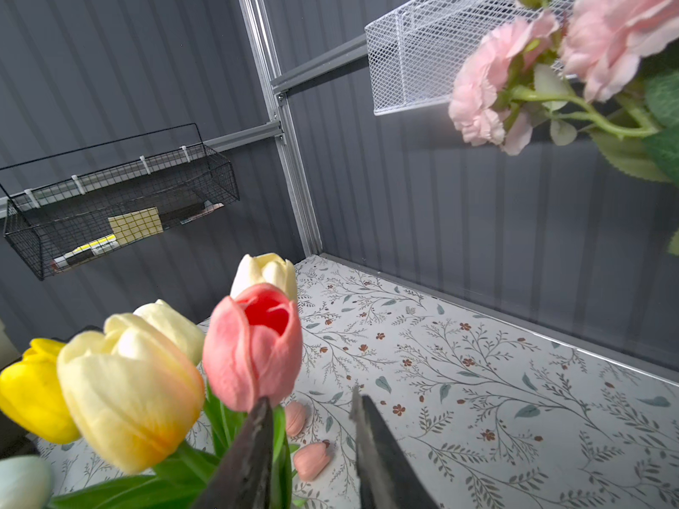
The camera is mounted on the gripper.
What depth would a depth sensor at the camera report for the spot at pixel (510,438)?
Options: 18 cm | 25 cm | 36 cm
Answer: 36 cm
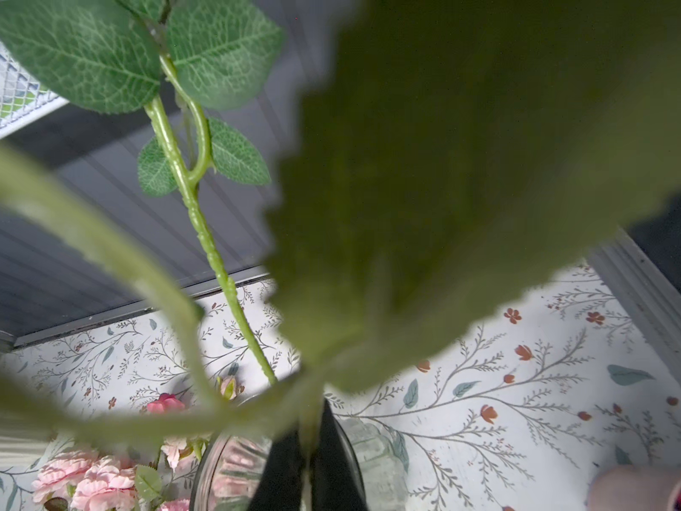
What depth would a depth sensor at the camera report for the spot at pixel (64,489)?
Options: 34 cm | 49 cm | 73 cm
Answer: 34 cm
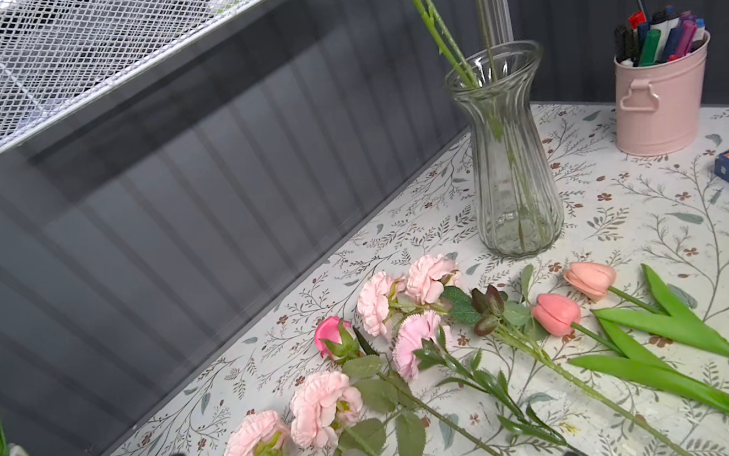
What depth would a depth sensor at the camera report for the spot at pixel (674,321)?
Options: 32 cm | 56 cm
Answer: 32 cm
